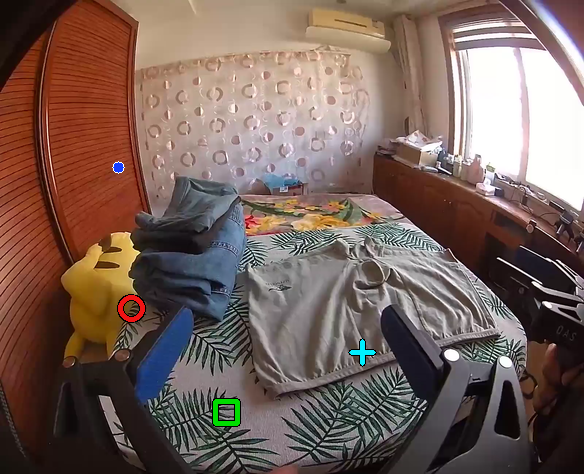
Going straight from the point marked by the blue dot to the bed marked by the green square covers 115.9 cm.
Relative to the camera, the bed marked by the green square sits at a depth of 17.9 cm.
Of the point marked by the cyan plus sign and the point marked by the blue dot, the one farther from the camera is the point marked by the blue dot.
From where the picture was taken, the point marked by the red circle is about 29.9 cm away.
